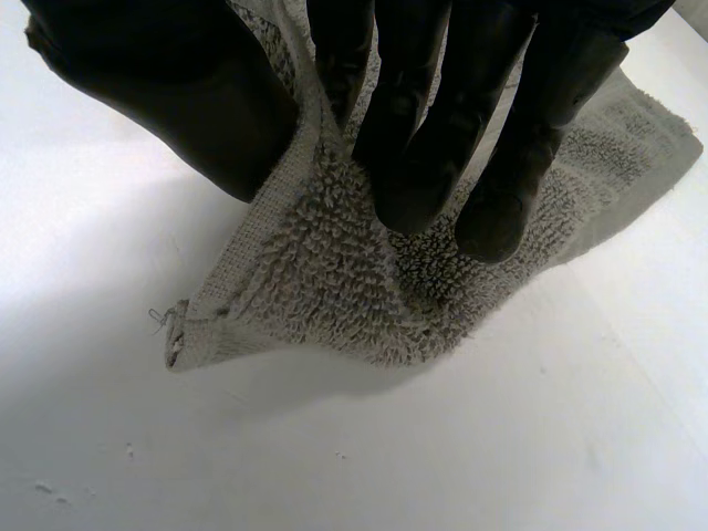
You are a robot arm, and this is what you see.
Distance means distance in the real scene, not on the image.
the spot at <689, 43>–the spot at <685, 55> distance - 1.4 inches
the spot at <685, 55> range from camera - 20.3 inches
the spot at <689, 43> distance from viewpoint - 21.0 inches
